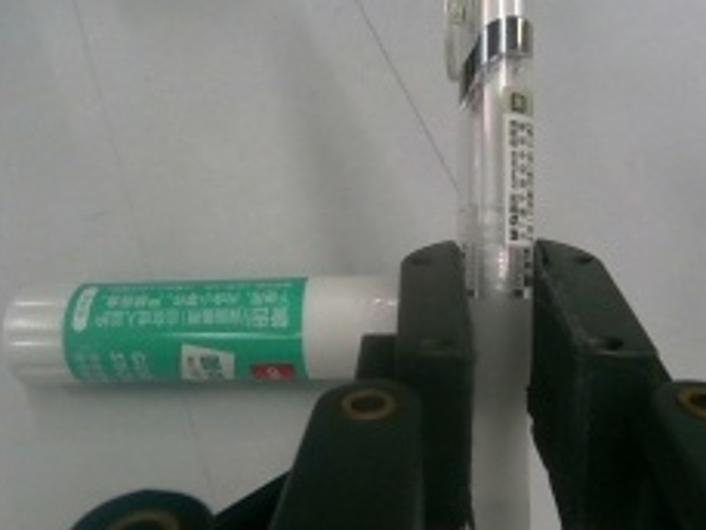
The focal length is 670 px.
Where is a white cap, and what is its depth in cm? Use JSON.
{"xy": [35, 312], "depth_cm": 15.8}
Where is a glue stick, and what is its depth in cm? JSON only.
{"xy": [217, 331], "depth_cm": 15.7}
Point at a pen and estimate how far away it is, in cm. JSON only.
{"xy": [488, 32], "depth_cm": 9.2}
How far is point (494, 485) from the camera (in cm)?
9.1
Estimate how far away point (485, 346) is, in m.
0.091
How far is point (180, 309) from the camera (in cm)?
15.8
